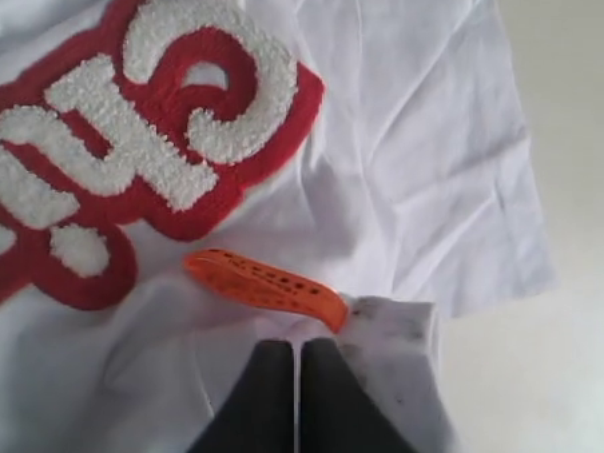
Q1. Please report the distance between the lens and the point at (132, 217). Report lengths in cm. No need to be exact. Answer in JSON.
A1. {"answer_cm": 23}

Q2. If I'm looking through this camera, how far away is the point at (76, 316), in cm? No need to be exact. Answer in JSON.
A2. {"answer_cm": 20}

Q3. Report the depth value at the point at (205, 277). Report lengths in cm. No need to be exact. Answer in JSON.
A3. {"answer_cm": 20}

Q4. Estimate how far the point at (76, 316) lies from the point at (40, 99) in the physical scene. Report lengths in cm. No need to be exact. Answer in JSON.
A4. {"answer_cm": 8}

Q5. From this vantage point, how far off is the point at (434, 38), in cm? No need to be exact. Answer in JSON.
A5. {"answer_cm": 30}

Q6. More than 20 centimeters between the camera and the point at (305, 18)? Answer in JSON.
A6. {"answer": true}

